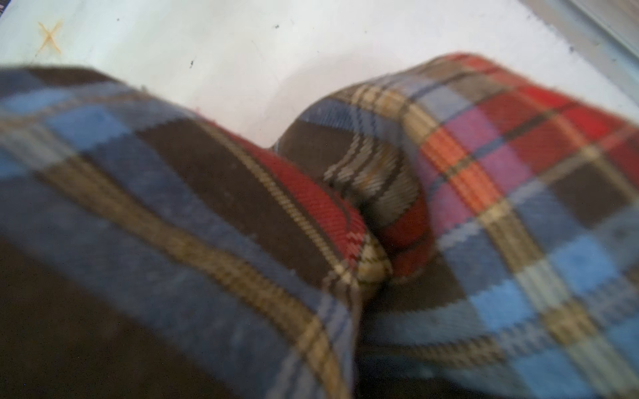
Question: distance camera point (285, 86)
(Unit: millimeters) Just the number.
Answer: 125

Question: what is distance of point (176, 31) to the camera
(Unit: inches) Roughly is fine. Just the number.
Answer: 5

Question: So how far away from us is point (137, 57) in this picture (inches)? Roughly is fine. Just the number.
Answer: 6

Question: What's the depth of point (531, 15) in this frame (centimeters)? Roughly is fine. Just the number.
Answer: 10

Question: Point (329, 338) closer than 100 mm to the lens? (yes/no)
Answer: yes

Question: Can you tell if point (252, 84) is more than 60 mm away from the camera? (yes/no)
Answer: yes

